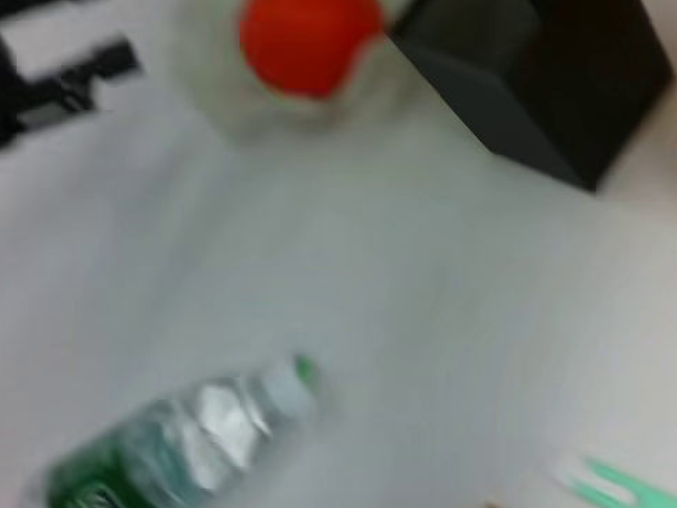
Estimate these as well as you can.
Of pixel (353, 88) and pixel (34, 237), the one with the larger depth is pixel (34, 237).
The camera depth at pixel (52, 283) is 624 mm.
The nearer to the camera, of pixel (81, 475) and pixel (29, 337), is pixel (81, 475).
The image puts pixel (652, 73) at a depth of 384 mm.
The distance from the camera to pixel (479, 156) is 451 mm.
